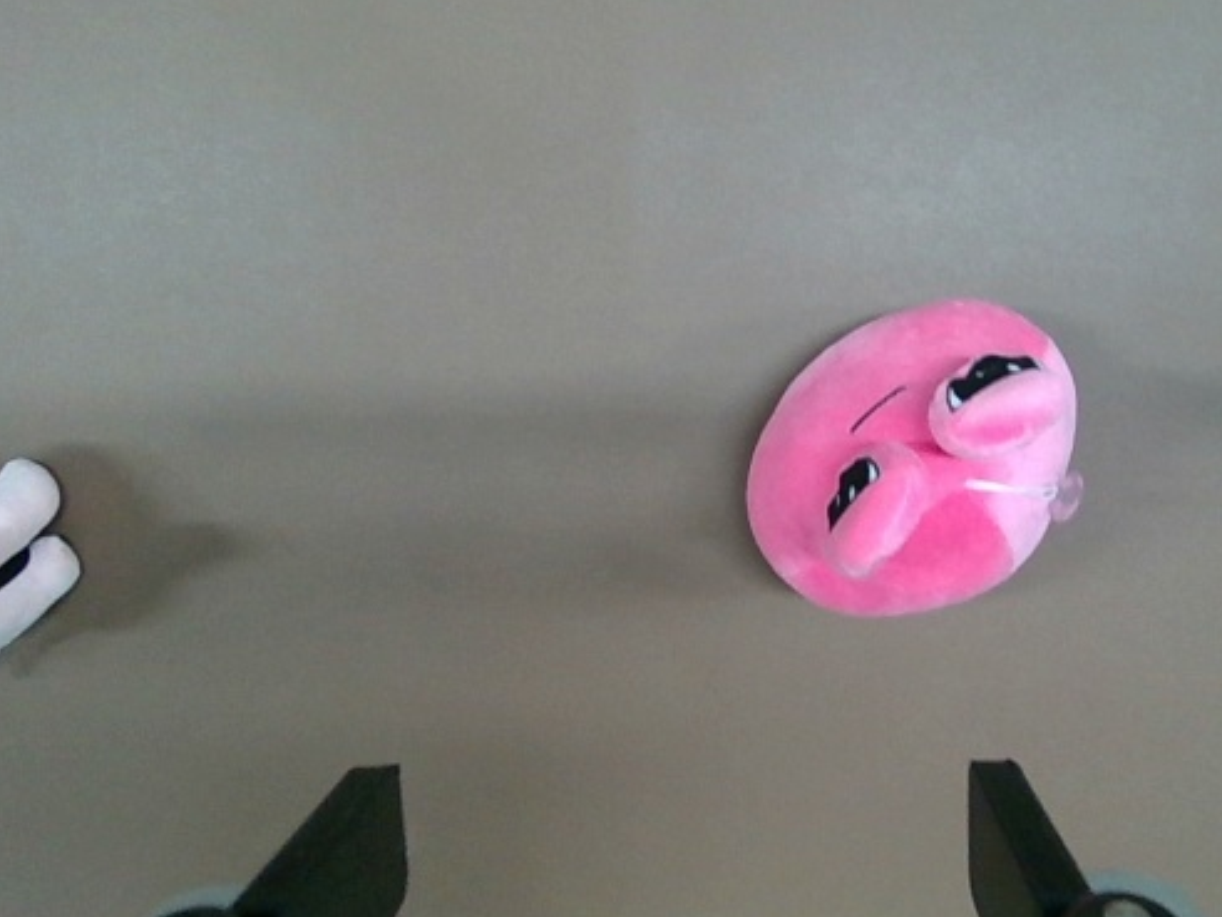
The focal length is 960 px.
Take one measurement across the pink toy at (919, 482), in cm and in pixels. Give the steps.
Actual span ~ 15.1 cm
Endpoints: (878, 319), (949, 601)
Span in the image = sqrt((949 - 878)**2 + (601 - 319)**2) = 291 px
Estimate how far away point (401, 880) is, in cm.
15.8
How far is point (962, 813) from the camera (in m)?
0.630
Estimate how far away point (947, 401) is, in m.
0.422
